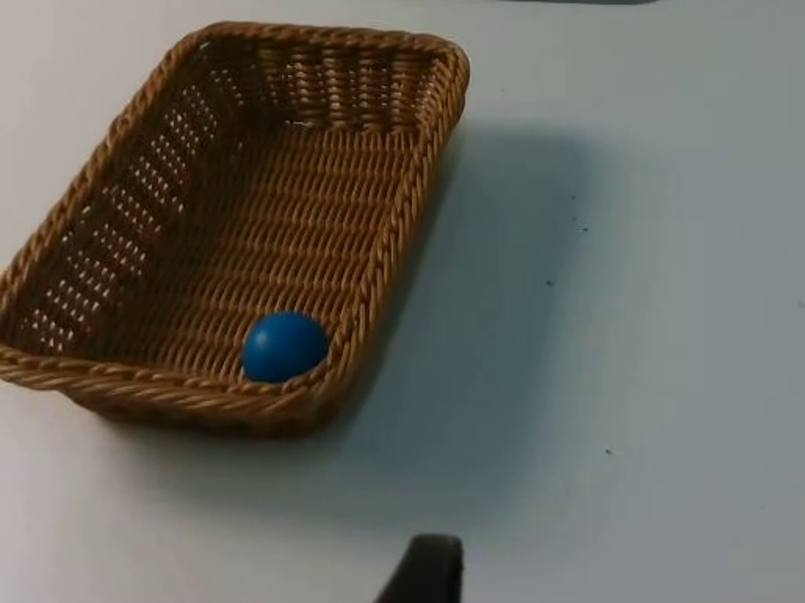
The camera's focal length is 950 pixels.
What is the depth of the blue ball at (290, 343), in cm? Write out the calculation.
Actual span: about 4.2 cm
Edge pixels: (240, 358), (325, 333)
Span in the image = sqrt((325 - 240)^2 + (358 - 333)^2) = 89 px
Distance from the camera = focal length * actual span / span in the image = 950 * 4.2 / 89 = 44.8 cm
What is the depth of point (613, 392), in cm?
48.0
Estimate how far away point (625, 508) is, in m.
0.437
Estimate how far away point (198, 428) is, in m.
0.478
